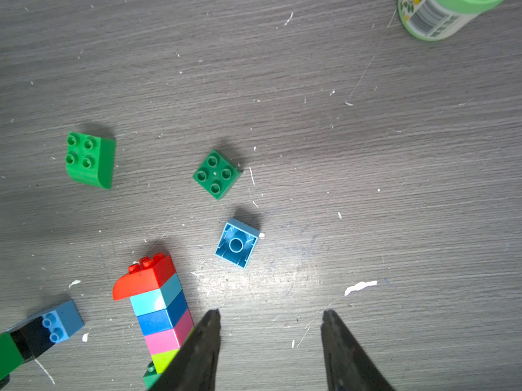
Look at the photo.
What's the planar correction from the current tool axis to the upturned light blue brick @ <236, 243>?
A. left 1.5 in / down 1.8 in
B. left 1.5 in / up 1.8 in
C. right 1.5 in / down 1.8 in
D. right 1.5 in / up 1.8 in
A
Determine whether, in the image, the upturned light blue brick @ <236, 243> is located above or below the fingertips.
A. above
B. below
A
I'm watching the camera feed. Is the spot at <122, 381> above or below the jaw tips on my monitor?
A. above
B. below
B
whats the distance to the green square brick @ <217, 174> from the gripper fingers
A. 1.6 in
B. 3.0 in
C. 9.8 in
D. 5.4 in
D
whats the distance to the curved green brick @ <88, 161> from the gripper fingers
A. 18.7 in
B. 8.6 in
B
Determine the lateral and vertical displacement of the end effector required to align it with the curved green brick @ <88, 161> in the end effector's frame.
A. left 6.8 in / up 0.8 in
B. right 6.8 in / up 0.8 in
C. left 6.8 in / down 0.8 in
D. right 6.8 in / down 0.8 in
A
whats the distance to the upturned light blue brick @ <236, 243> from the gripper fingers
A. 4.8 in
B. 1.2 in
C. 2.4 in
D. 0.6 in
A
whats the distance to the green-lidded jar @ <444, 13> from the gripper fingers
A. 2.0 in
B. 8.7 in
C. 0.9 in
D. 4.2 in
B
